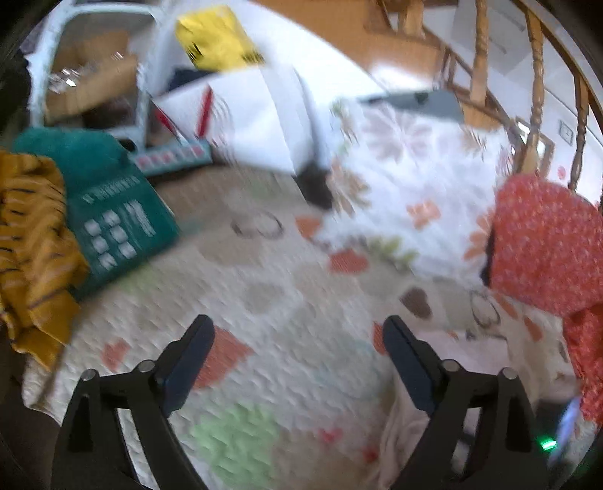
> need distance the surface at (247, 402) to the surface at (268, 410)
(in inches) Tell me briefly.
Measured point to point, the surface at (247, 402) and the surface at (268, 410) are 0.9 in apart.
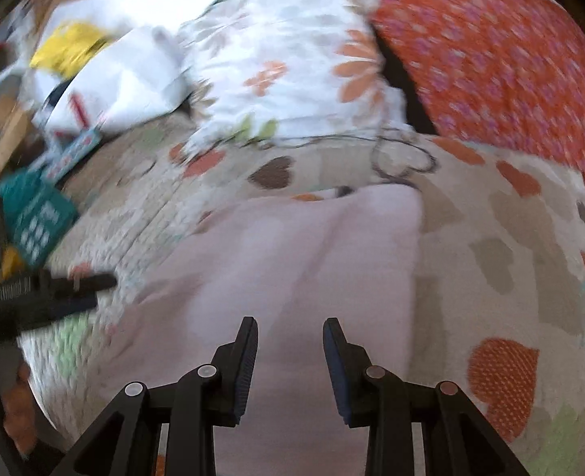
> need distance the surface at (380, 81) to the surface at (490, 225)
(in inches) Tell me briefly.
Measured point to point, the surface at (380, 81) and the surface at (490, 225) are 11.7 in apart.
